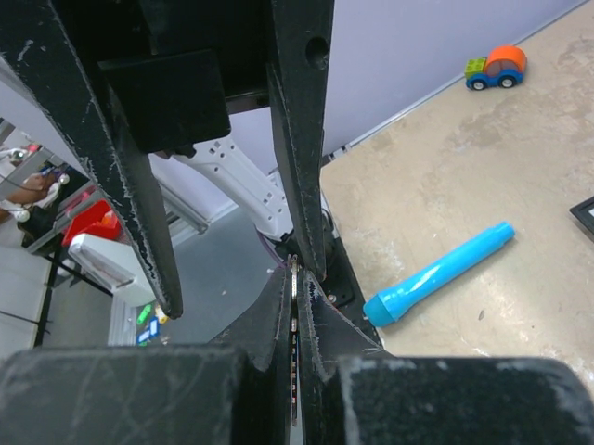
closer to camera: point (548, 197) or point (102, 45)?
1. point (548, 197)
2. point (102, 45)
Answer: 2. point (102, 45)
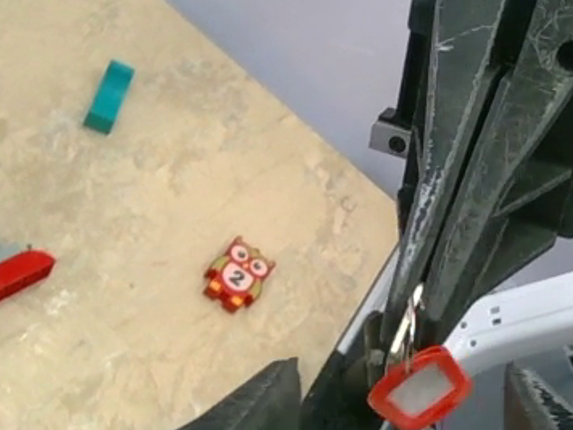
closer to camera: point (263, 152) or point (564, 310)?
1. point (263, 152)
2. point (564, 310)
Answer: 2. point (564, 310)
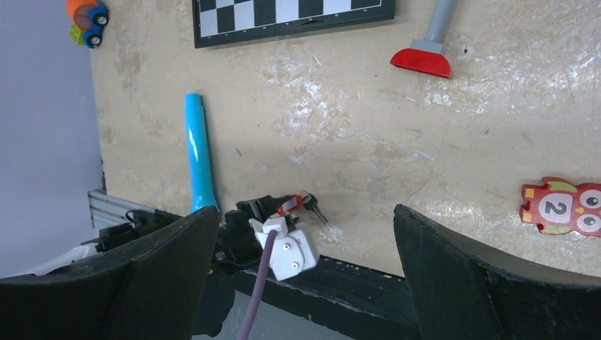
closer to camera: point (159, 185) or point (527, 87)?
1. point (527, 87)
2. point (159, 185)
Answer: 1. point (527, 87)
